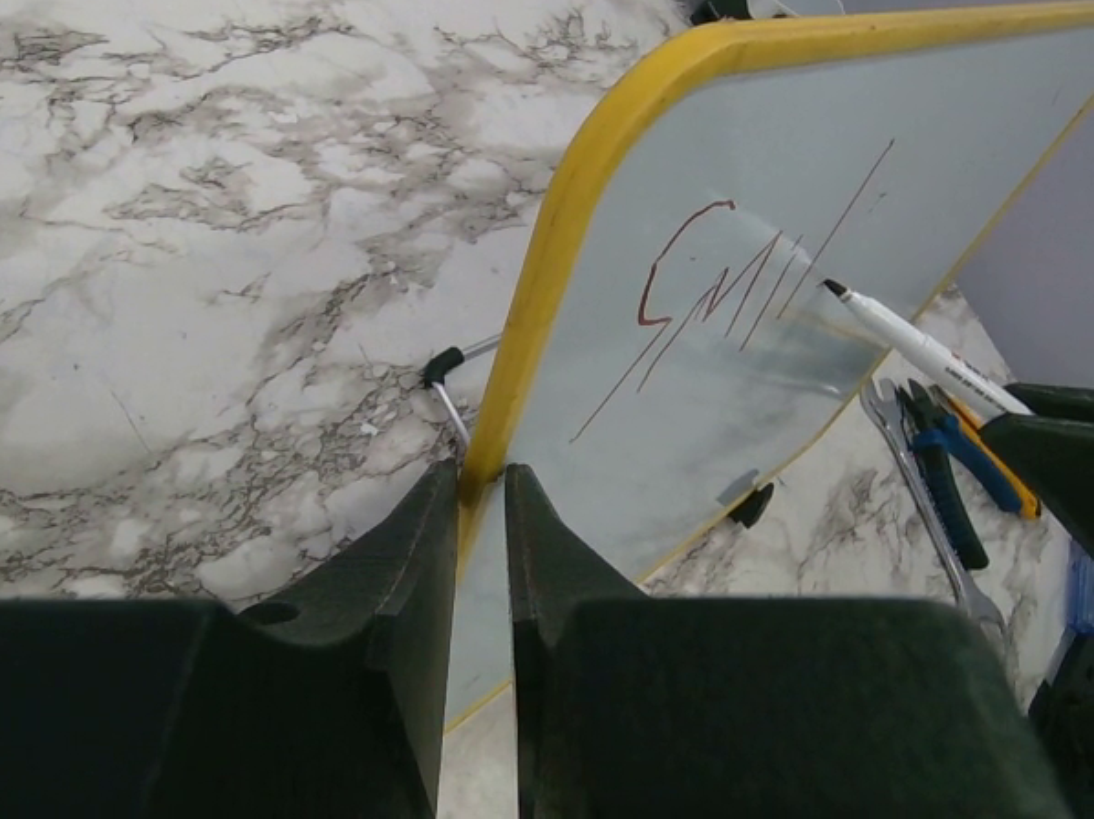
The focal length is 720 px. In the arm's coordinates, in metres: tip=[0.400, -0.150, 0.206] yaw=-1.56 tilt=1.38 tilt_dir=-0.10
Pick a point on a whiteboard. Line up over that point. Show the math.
Whiteboard: at (729, 399)
Going straight down, the gripper lands at: (482, 479)
Error right in the picture ≈ 0.098 m
Error up in the picture ≈ 0.051 m
Picture right, in the arm's axes = (cos(yaw), sin(yaw)) = (cos(-1.56), sin(-1.56)) = (0.011, -1.000)
Picture up, in the arm's axes = (-sin(yaw), cos(yaw)) = (1.000, 0.011)
Move = error right · picture right + error up · picture up = 0.098 · (0.011, -1.000) + 0.051 · (1.000, 0.011) = (0.052, -0.097) m
Target = tip + move = (0.400, -0.150) + (0.052, -0.097) = (0.452, -0.247) m
Distance to move = √(0.052² + (-0.097)²) = 0.110 m
Lined up before the move (within 0.02 m)? 0.110 ≥ 0.02, so no
